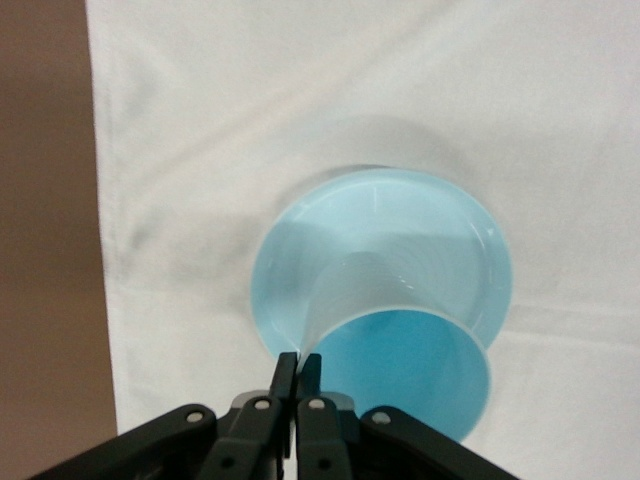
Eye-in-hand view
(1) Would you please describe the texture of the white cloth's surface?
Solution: The white cloth has a fine weave with soft wrinkles and creases.
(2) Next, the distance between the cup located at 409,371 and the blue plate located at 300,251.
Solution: 11.0 centimeters
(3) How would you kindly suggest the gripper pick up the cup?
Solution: Gently pinch its rim
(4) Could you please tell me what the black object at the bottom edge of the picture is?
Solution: A robot gripper
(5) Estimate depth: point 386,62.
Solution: 24.0 centimeters
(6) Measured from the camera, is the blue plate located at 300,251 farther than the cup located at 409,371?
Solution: yes
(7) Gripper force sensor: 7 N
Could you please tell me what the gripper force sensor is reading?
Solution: The gripper force sensor is reading 7 N.
